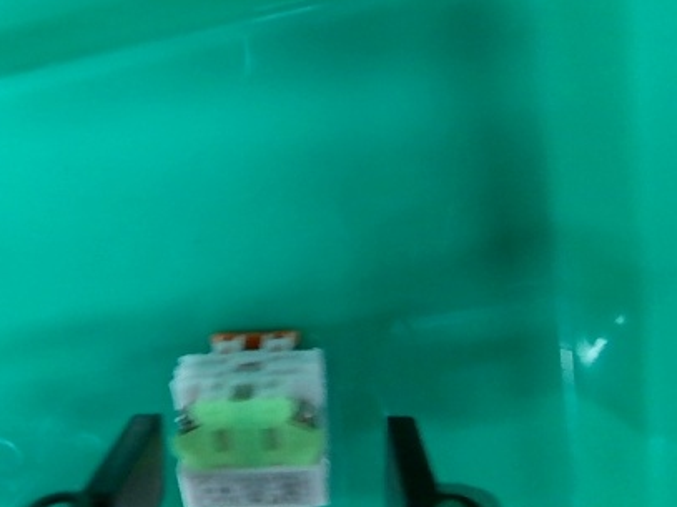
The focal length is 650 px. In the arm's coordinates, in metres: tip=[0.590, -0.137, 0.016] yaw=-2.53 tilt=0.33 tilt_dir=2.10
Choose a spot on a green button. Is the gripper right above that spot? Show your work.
Green button: at (248, 431)
Where the gripper would land: (272, 448)
Offset right in the picture ≈ -0.004 m
Offset up in the picture ≈ 0.011 m
Picture right, in the arm's axes = (cos(yaw), sin(yaw)) = (cos(-2.53), sin(-2.53)) = (-0.819, -0.574)
Picture up, in the arm's axes = (-sin(yaw), cos(yaw)) = (0.574, -0.819)
Move = offset right × picture right + offset up × picture up = -0.004 × (-0.819, -0.574) + 0.011 × (0.574, -0.819) = (0.010, -0.007) m
New position = tip + move = (0.590, -0.137) + (0.010, -0.007) = (0.600, -0.144) m
Length of the move = √(0.010² + (-0.007)²) = 0.012 m
Lined up (within 0.02 m)? 0.012 < 0.02, so yes
